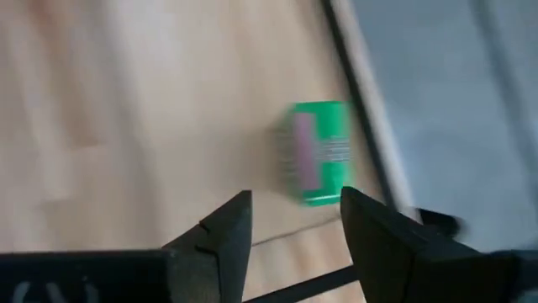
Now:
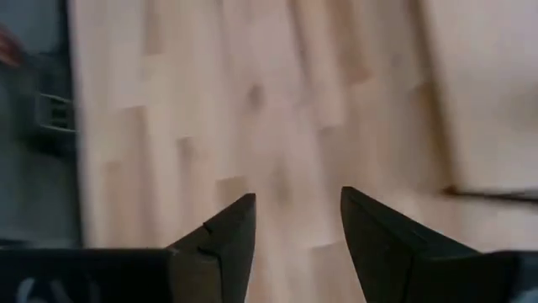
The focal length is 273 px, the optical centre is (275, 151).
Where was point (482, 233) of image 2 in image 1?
hidden
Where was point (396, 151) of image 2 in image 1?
[133, 217]
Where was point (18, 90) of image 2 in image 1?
out of view
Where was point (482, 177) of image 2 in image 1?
hidden
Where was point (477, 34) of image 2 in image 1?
[181, 101]
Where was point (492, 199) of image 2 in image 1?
hidden
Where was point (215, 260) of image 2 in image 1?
on the gripper
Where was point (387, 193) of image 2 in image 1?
hidden
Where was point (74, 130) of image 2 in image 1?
out of view
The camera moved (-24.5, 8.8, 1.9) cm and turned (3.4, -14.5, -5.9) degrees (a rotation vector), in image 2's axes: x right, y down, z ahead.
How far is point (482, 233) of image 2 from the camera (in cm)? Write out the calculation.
In image 1: hidden, so can't triangulate
Depth by eye ≈ 32.0 cm
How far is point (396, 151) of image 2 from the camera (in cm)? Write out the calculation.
In image 1: (133, 217)
Lens distortion: small
Corrected for the turn = (133, 217) rotated by (-3.4, 14.5, 5.9) degrees = (205, 217)
Shift in x = 205 − 396 = -191 px
Pixels from centre = 205 − 275 = -70 px
Depth = (focal length × move right − pixels from centre × move ahead) / shift = (273 × (-24.5) − (-70) × 1.9) / (-191) = (-6688.5 − (-133)) / (-191) = -6555.5 / (-191) = 34.3 cm
